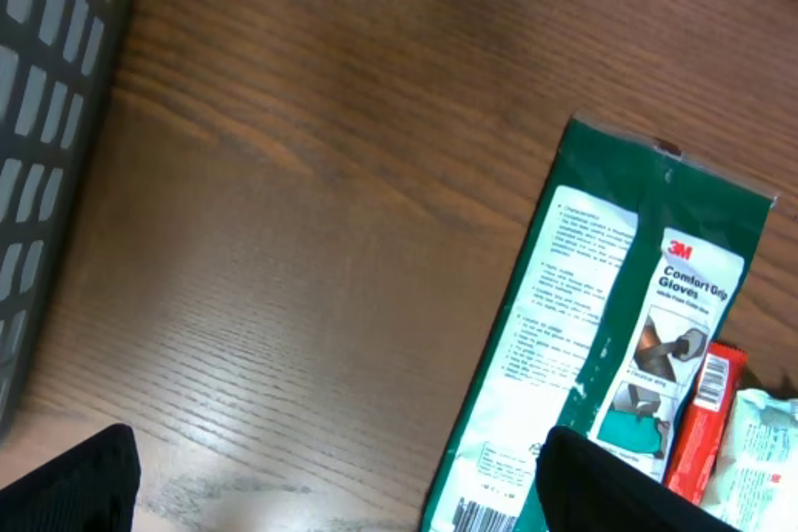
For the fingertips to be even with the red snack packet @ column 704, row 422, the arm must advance 16.2 cm.
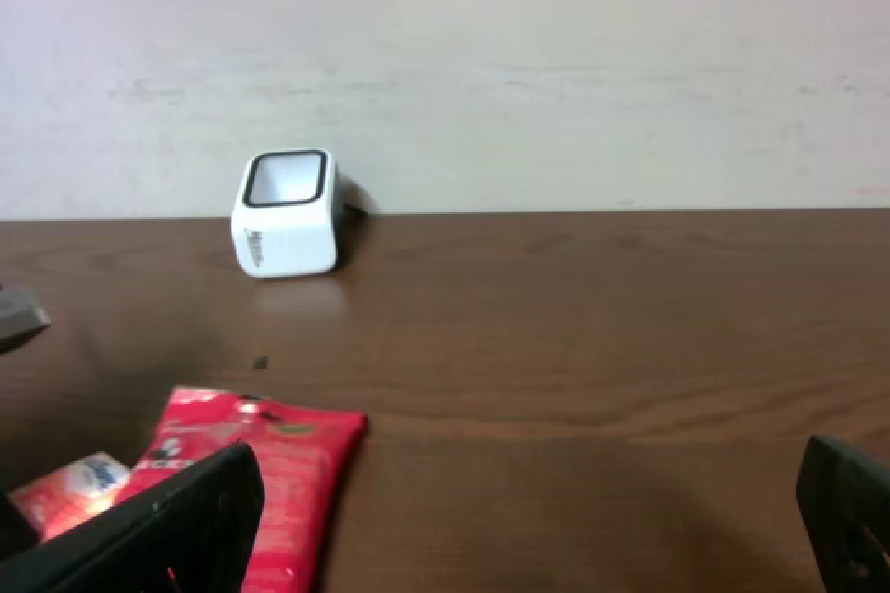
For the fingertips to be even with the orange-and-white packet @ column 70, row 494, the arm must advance 11.7 cm.
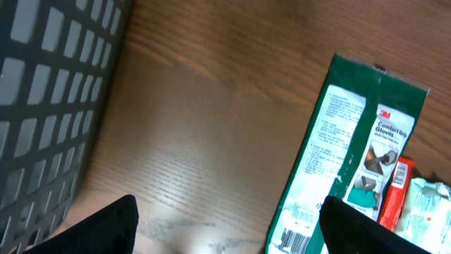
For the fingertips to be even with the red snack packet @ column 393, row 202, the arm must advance 15.8 cm.
